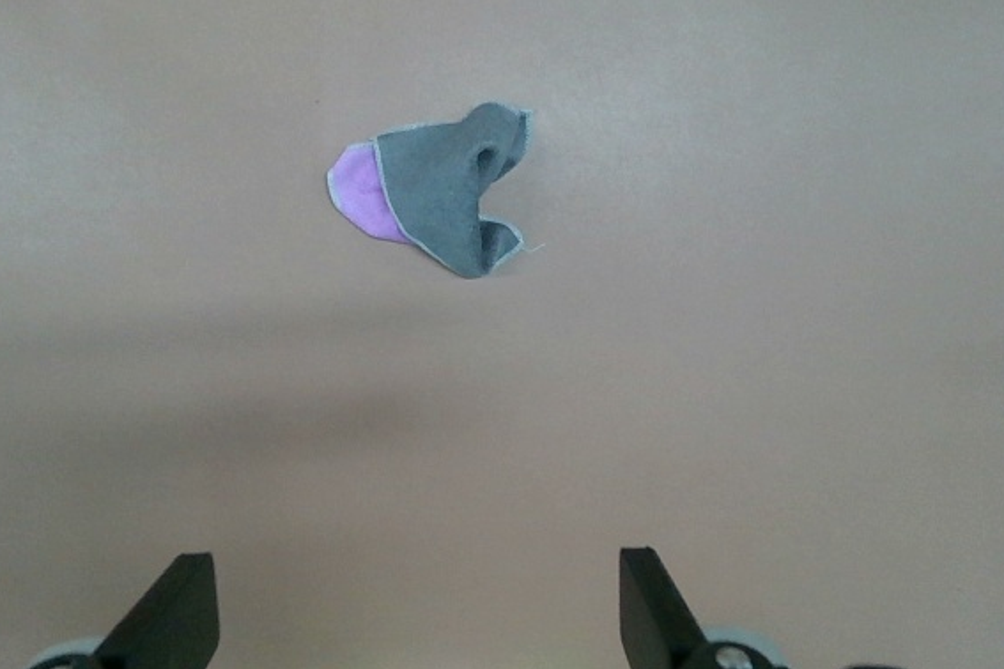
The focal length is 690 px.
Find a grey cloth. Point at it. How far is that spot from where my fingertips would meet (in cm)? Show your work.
Where the fingertips would meet: pixel (421, 560), depth ≈ 16.4 cm
Grey cloth: pixel (436, 167), depth ≈ 61.5 cm
Ahead = object depth - fingertip depth = 61.5 - 16.4 = 45.1 cm
Right of the fingertips ≈ -1.6 cm
Down from the fingertips ≈ -18.9 cm
Straight-line distance = √(ahead² + right² + down²) = √(45.1² + (-1.6)² + (-18.9)²) = 48.9 cm
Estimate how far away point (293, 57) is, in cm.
61.7
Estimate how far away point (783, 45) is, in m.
0.61
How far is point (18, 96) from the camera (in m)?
0.62
